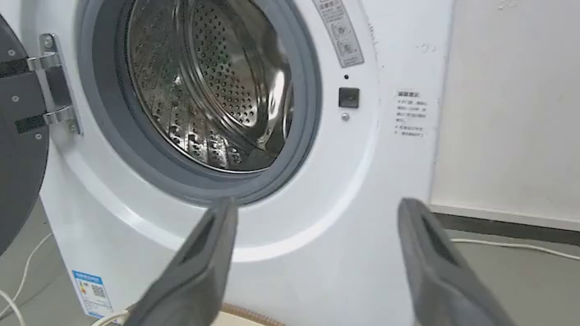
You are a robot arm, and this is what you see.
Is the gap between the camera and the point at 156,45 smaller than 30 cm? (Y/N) N
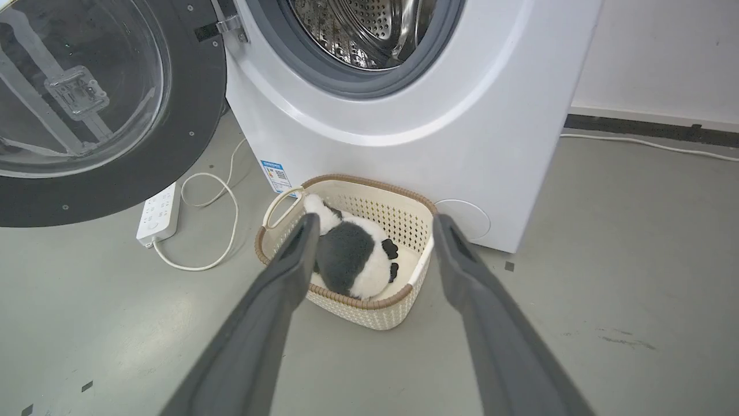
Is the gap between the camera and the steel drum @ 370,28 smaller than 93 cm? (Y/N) Y
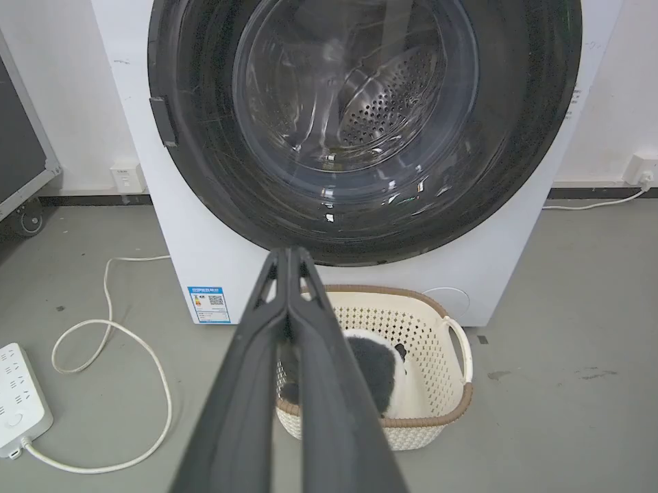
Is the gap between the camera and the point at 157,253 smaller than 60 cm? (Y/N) N
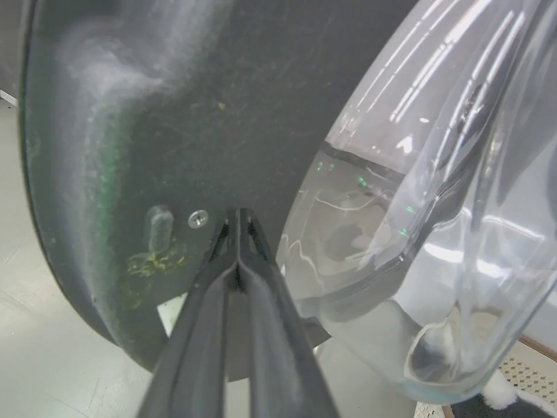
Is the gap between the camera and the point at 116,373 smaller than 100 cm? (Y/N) Y
